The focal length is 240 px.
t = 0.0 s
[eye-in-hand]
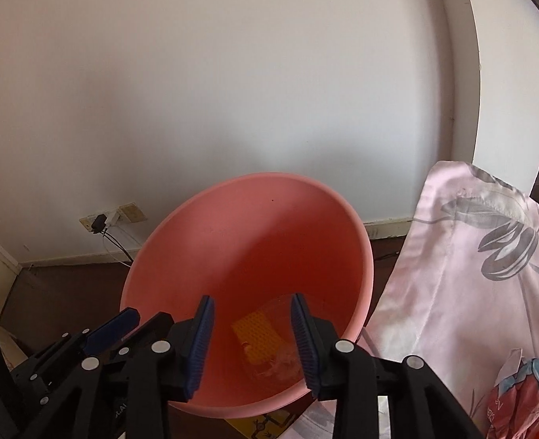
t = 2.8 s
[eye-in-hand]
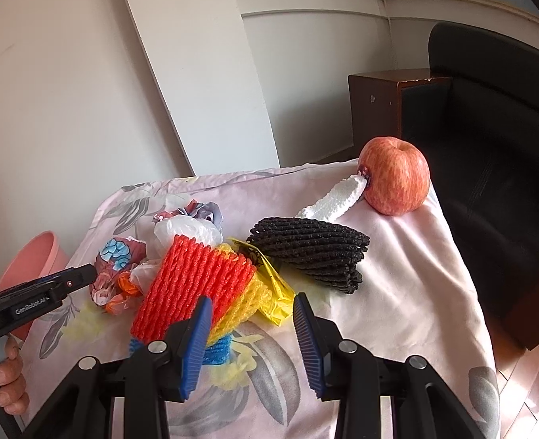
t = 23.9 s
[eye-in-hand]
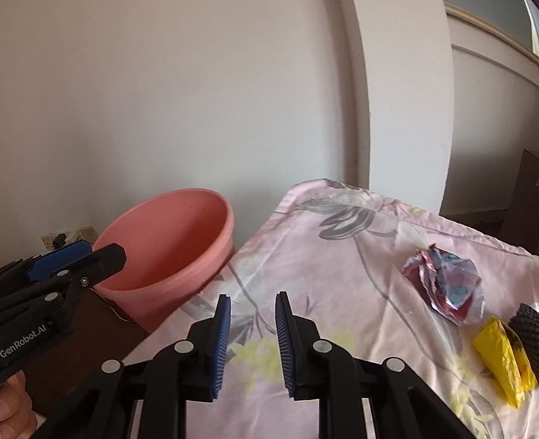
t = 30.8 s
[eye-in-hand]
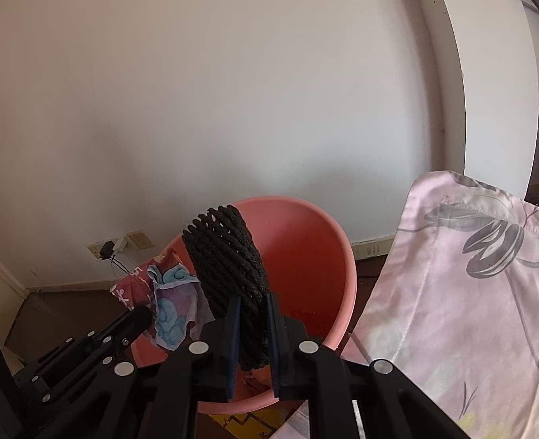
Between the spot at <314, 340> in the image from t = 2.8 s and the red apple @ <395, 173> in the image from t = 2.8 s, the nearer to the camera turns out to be the spot at <314, 340> in the image from t = 2.8 s.
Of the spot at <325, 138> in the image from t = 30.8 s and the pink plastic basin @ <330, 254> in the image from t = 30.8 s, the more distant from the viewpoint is the spot at <325, 138> in the image from t = 30.8 s.
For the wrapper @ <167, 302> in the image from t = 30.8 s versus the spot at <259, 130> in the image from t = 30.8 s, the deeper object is the spot at <259, 130> in the image from t = 30.8 s.
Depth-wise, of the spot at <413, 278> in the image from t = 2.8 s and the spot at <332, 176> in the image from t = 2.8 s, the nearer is the spot at <413, 278> in the image from t = 2.8 s.
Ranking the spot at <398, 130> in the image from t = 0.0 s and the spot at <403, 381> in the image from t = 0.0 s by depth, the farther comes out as the spot at <398, 130> in the image from t = 0.0 s.
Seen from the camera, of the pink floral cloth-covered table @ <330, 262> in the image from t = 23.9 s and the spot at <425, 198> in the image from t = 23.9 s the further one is the spot at <425, 198> in the image from t = 23.9 s.
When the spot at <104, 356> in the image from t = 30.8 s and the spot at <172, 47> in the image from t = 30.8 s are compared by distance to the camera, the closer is the spot at <104, 356> in the image from t = 30.8 s.
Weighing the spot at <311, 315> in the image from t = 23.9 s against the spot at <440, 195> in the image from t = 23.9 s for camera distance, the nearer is the spot at <311, 315> in the image from t = 23.9 s.
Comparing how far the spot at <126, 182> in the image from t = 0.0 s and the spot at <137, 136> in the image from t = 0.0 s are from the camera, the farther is the spot at <126, 182> in the image from t = 0.0 s.
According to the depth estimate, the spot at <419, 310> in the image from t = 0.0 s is 14.0 cm from the camera.
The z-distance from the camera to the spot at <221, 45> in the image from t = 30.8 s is 41.0 cm.
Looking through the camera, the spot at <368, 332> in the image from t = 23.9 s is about 18.9 cm away.
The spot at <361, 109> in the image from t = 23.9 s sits 54.6 cm from the camera.
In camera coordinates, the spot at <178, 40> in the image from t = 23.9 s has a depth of 47.7 cm.
